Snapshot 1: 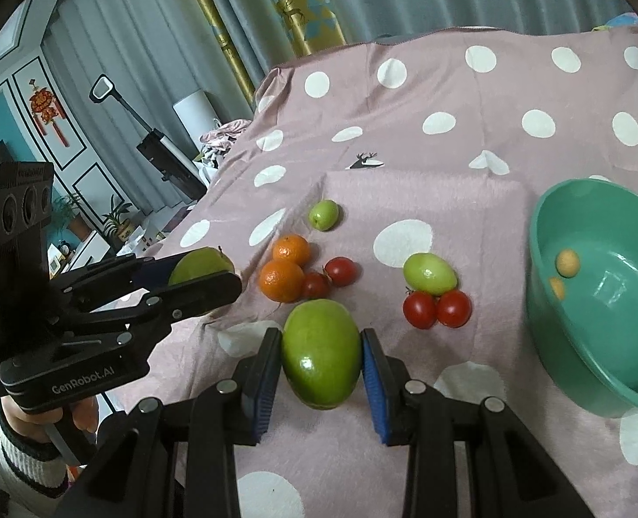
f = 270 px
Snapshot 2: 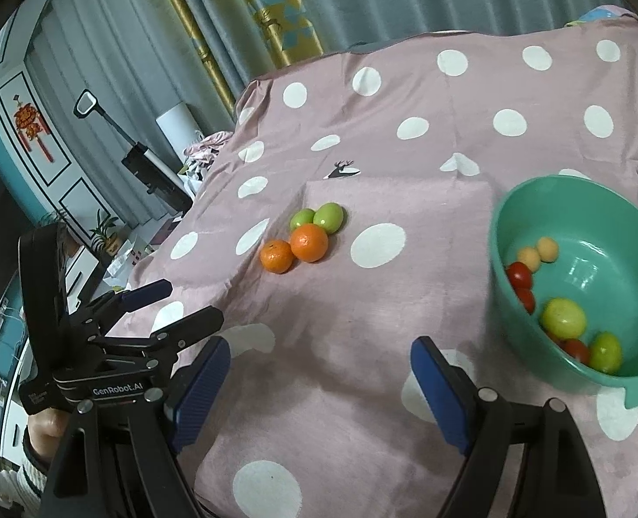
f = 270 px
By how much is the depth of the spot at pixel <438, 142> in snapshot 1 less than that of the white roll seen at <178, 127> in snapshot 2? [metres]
0.61m
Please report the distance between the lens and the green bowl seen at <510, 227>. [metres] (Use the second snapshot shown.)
about 0.20m
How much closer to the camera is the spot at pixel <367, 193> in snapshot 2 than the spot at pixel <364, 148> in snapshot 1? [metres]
0.11m
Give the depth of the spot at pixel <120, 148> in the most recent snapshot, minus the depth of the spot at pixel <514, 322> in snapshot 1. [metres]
1.25m
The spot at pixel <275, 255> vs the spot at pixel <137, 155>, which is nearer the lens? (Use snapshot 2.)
the spot at pixel <275, 255>
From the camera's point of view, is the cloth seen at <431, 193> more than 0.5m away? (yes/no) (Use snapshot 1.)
no
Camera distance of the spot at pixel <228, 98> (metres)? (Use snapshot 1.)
about 1.10m
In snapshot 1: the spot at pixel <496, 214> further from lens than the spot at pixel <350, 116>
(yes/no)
no
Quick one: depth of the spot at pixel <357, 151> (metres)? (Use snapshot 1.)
about 0.47m
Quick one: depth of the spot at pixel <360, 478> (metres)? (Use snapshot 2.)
about 0.14m
